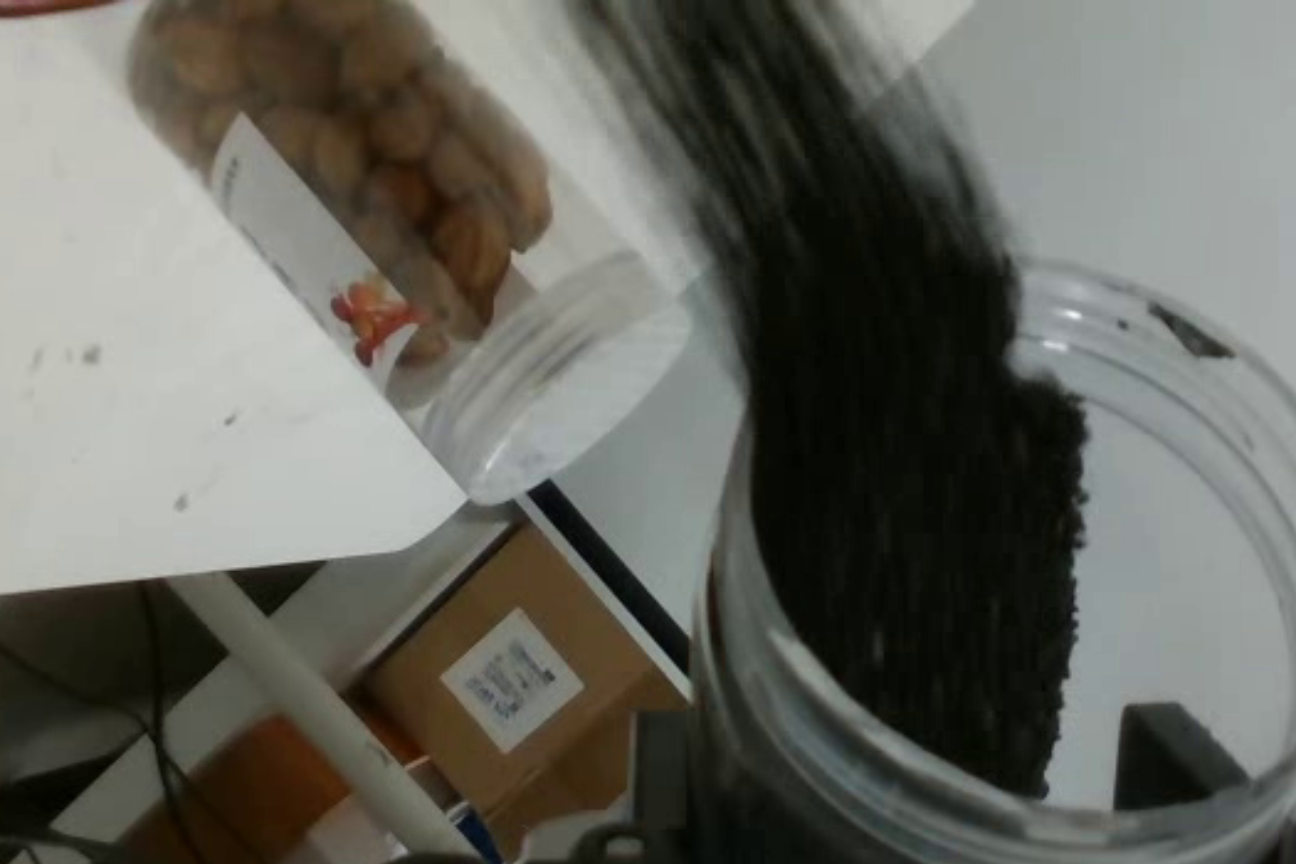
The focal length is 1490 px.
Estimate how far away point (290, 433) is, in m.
0.557
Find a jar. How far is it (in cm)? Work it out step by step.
Location: (371, 171)
Edge pixels: (294, 292), (502, 110)
Span in the image = √((502 - 294)² + (292 - 110)²) = 276 px
Real span ≈ 6.0 cm
Distance from the camera = focal length · real span / span in the image = 1490 · 6.0 / 276 = 32.4 cm
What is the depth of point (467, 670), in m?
1.370
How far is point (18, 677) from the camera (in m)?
1.425
